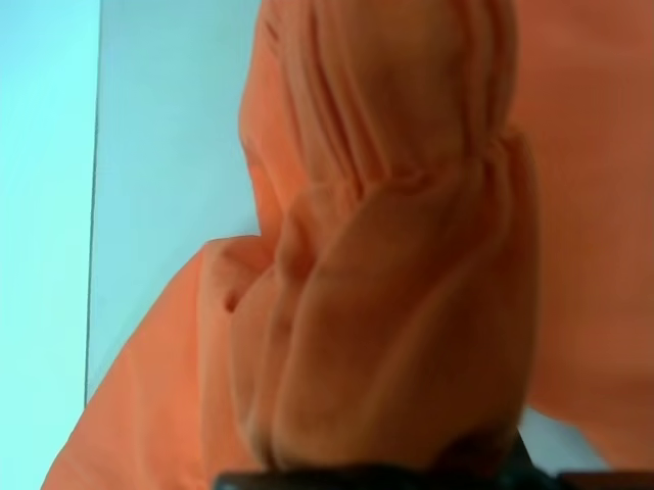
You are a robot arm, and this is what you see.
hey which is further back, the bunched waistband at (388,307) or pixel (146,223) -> Farther: pixel (146,223)
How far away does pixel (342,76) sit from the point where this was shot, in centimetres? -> Estimated at 9.3 cm.
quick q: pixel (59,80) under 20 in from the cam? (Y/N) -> Y
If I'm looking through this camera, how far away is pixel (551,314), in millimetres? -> Close to 132 mm.
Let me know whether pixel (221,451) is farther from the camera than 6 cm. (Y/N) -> Y
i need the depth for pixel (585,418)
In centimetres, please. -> 12.4 cm from the camera.
